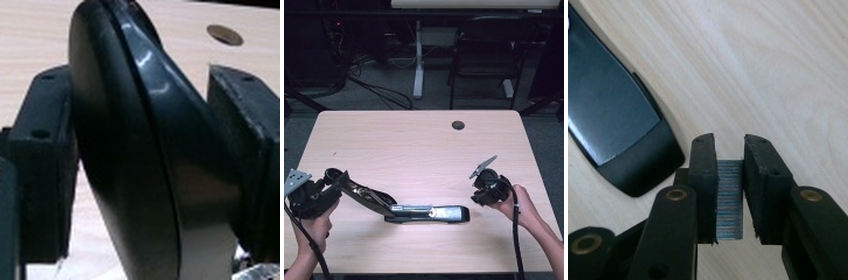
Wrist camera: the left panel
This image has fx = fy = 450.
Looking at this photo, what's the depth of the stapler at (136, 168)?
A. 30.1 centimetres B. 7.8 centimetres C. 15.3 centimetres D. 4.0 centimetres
B
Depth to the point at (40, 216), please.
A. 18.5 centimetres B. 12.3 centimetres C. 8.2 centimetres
C
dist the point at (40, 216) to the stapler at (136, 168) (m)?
0.020 metres
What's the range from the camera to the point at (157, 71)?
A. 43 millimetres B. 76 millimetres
B
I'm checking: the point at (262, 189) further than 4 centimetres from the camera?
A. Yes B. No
A
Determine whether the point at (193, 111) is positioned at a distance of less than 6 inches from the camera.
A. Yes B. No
A
